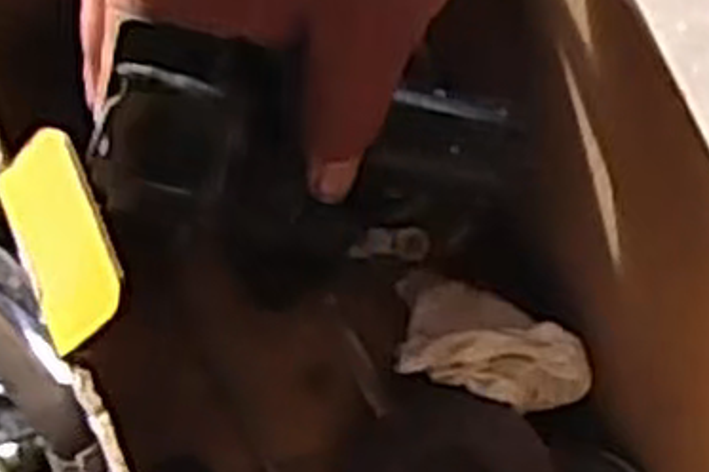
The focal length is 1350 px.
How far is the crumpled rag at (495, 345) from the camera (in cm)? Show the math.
Opposite edges: (407, 320), (592, 382)
Actual span ≈ 7.5 cm
Span in pixels = √((592 - 407)² + (382 - 320)²) = 195 px
Distance = focal length × actual span / span in pixels = 1350 × 7.5 / 195 = 51.9 cm
